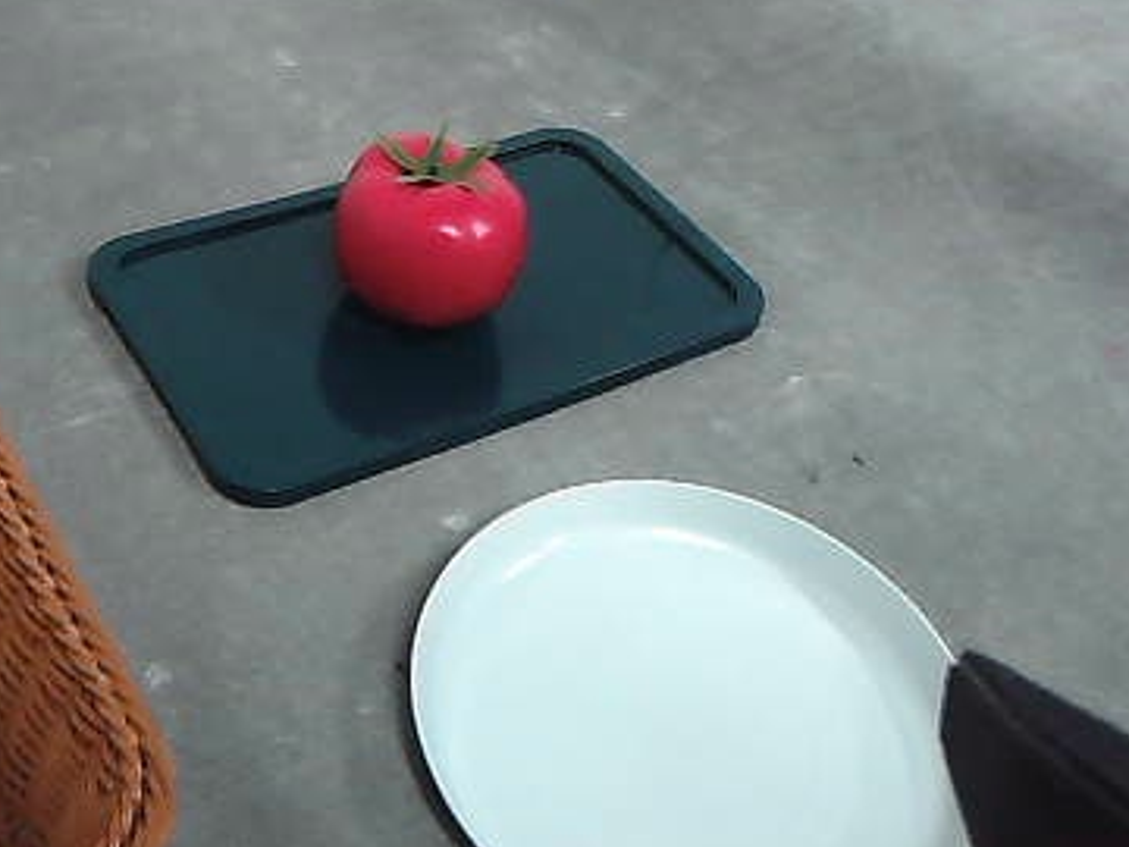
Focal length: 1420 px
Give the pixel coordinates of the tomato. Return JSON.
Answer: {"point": [431, 227]}
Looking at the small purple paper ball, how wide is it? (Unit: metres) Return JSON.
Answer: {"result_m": null}
